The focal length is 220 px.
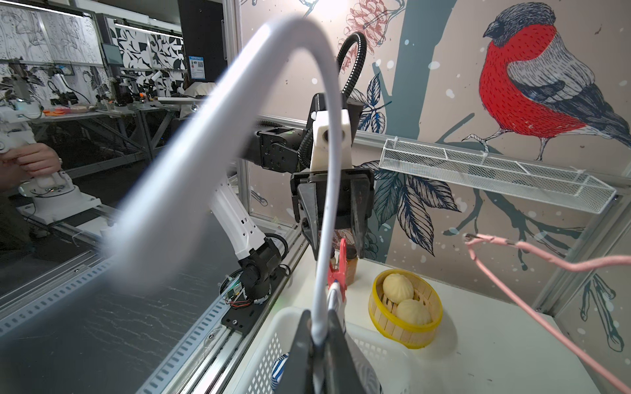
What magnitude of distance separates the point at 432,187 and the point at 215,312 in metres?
0.66

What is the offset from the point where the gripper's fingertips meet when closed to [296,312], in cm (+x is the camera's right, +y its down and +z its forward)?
(-4.0, 16.6, 34.1)

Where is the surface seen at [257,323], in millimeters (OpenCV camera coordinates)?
(-138, 282, 518)

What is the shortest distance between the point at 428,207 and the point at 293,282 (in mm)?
457

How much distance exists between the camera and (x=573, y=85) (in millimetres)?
474

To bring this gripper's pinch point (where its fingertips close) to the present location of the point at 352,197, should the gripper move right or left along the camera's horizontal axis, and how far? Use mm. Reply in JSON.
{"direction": "right", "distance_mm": 41}

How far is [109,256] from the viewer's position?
2.140ft

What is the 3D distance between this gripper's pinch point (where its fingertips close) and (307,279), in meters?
0.58

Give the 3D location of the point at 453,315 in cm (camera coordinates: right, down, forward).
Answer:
(36.0, 29.8, 58.2)

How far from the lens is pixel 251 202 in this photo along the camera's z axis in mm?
910

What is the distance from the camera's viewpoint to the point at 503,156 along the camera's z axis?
1.780ft

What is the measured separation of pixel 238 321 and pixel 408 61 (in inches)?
28.36

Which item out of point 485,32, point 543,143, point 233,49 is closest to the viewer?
point 485,32

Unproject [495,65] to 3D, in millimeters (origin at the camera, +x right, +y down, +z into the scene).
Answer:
(409, -277, 506)

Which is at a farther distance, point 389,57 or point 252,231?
point 389,57

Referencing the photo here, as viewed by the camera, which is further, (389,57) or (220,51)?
(220,51)

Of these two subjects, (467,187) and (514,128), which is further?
(467,187)

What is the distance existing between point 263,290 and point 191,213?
572 millimetres

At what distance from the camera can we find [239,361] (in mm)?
457

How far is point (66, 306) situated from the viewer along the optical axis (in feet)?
1.69

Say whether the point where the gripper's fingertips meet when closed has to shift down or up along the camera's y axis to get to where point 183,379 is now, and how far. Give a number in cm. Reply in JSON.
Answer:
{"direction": "down", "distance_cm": 27.4}

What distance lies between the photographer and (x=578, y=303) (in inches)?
22.68

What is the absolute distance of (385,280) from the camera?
600 mm

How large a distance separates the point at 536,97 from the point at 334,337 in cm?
69.9

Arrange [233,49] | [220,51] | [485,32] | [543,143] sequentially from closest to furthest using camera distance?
[485,32]
[543,143]
[233,49]
[220,51]

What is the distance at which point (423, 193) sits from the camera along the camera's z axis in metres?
0.67

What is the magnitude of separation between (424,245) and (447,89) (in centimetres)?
43.6
